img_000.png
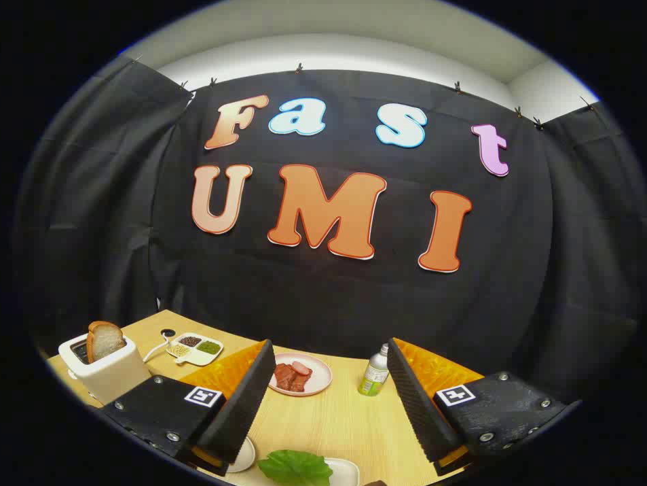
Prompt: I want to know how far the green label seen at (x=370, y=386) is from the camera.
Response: Approx. 406 millimetres.

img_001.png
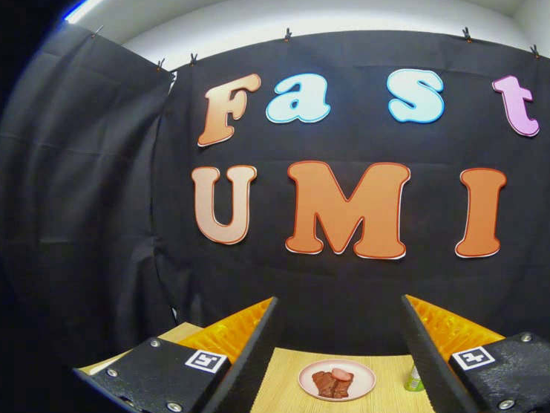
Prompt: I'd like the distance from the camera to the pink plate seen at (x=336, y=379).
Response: Approx. 437 millimetres.

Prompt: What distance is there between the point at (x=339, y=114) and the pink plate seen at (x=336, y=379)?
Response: Approx. 851 millimetres.

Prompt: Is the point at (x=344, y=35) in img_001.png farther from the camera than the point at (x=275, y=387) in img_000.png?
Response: Yes.

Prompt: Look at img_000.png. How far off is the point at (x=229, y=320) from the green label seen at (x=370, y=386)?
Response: Approx. 647 millimetres.

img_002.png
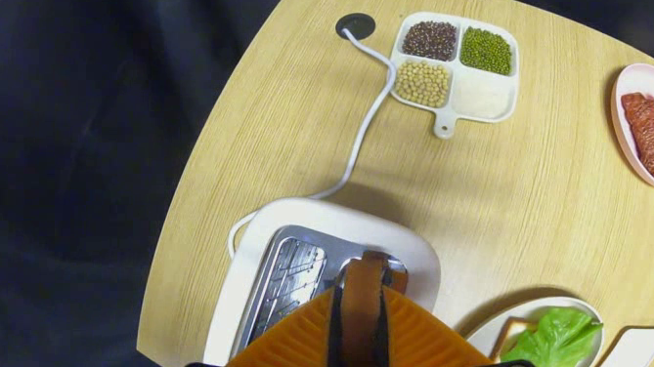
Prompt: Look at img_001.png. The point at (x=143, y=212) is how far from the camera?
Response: Approx. 1009 millimetres.

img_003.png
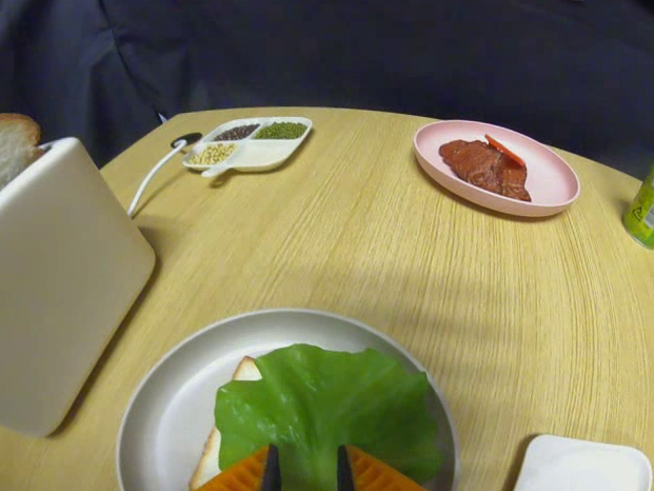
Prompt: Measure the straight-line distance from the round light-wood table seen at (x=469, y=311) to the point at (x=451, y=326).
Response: Approx. 23 millimetres.

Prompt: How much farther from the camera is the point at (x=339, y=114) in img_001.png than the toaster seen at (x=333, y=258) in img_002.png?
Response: 496 millimetres.

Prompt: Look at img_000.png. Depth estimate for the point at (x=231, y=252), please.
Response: Approx. 786 millimetres.

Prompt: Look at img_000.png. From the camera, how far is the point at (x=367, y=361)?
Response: Approx. 601 millimetres.

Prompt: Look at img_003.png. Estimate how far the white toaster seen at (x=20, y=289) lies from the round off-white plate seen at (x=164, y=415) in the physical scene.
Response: Approx. 134 millimetres.

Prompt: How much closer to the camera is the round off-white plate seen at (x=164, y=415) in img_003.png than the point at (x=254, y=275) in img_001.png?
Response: 632 millimetres.

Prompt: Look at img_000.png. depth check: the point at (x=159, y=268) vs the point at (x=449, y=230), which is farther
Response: The point at (x=159, y=268).

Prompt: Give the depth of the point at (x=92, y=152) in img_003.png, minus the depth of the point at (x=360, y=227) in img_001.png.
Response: 101 millimetres.

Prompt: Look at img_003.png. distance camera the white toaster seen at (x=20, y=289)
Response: Approx. 148 millimetres.

